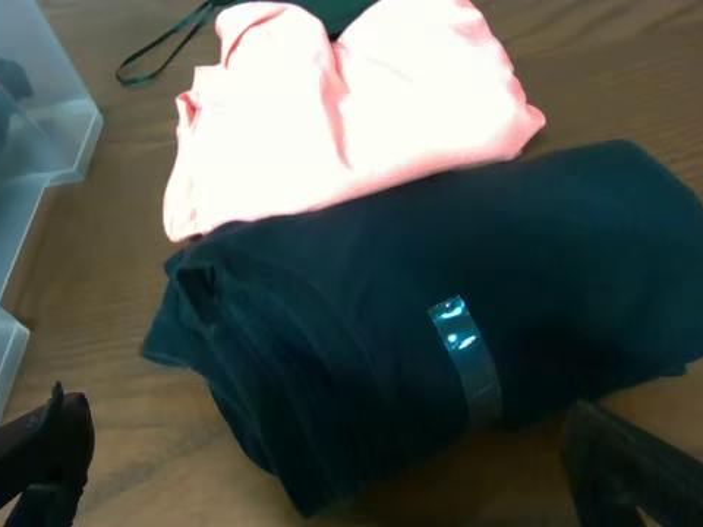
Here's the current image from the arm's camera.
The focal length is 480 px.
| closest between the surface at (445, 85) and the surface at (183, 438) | the surface at (183, 438) |
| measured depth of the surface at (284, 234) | 19.0 cm |
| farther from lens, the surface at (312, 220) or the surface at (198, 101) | the surface at (198, 101) |
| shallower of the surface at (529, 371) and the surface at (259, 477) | the surface at (529, 371) |
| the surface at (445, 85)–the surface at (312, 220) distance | 9.7 cm |
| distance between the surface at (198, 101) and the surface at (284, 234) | 13.2 cm |
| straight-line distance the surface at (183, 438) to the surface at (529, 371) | 13.9 cm |
